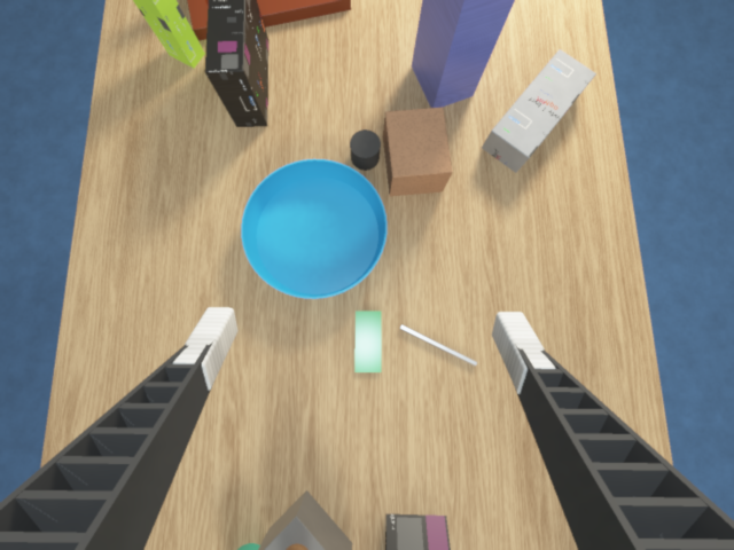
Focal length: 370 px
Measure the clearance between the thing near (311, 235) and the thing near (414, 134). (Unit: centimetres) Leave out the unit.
1.6
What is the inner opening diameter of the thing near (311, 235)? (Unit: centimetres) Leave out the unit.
14.0
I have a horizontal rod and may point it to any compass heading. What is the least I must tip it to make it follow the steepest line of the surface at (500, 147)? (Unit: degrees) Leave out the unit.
90
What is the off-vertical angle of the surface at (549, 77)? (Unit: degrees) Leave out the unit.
90
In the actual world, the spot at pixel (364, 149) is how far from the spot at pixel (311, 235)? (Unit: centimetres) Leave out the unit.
10.4
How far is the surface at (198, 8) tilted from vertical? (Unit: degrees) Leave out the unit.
90
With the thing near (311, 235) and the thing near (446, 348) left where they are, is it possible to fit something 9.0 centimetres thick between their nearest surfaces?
No
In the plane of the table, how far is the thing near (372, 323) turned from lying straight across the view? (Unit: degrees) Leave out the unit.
90
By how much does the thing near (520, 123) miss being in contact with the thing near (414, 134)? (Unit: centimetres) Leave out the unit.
5.0
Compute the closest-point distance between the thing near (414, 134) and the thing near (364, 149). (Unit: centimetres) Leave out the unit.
0.6
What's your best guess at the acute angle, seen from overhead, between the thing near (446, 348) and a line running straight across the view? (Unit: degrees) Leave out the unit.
26
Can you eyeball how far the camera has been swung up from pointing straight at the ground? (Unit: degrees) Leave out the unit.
11
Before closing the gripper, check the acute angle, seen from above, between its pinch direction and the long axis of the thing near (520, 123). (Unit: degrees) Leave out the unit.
51
